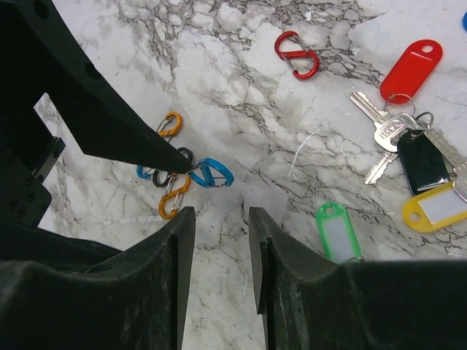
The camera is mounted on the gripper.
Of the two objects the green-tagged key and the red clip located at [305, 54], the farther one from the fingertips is the red clip.
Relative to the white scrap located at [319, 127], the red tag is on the right in the image.
